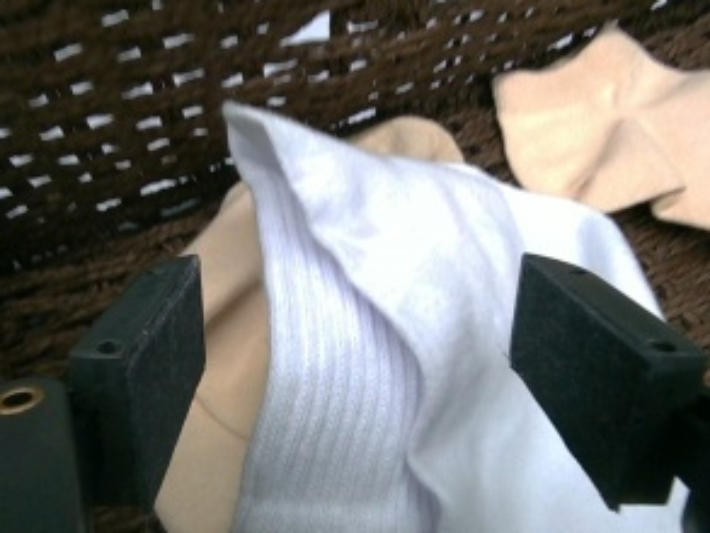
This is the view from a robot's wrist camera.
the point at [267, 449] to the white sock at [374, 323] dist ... 3.2 cm.
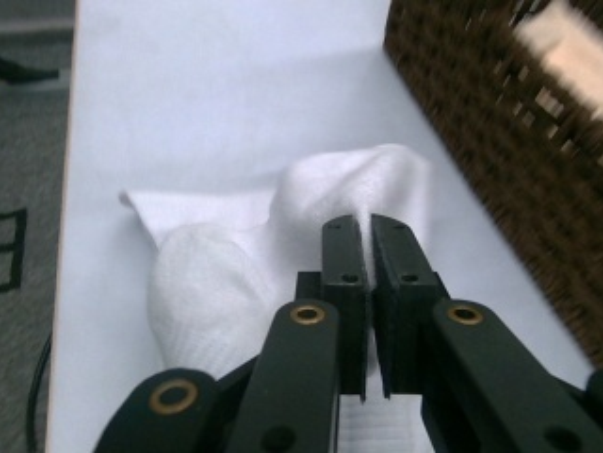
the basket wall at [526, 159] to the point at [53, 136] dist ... 116.6 cm.
